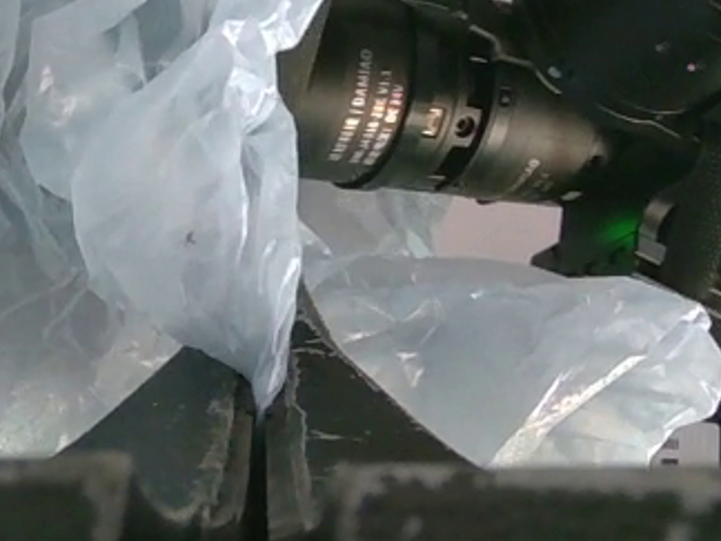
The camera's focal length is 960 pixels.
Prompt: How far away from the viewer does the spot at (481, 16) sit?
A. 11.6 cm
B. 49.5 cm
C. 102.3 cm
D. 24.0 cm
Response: D

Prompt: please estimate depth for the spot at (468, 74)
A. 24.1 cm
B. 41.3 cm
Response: A

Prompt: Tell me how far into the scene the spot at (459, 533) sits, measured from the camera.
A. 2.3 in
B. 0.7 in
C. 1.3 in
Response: C

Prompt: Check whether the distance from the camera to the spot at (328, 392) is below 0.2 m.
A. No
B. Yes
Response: B

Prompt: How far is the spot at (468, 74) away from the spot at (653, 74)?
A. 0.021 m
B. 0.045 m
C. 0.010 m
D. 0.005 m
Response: B

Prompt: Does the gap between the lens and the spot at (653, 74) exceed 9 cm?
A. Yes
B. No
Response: A

